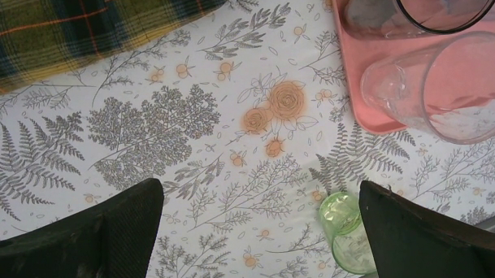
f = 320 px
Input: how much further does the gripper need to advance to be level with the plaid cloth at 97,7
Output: 21.5 cm
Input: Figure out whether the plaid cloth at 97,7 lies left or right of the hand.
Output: Left
